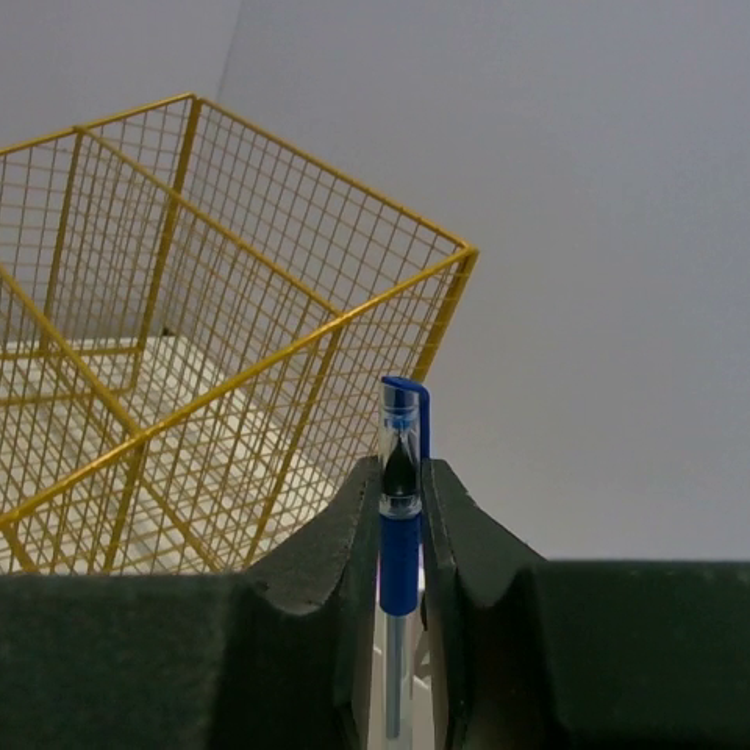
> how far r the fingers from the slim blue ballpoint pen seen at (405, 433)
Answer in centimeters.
roughly 1.5 cm
